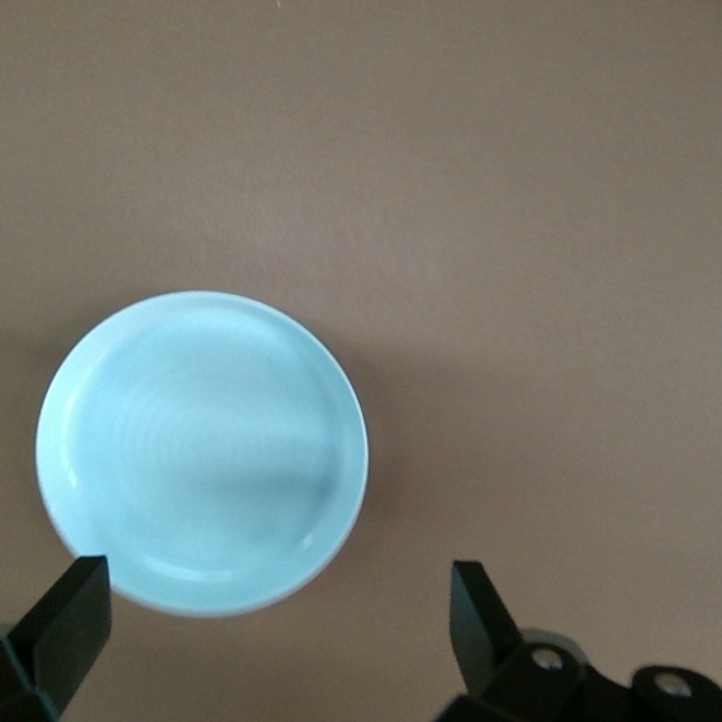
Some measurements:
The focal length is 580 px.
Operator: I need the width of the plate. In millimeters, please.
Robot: 189 mm
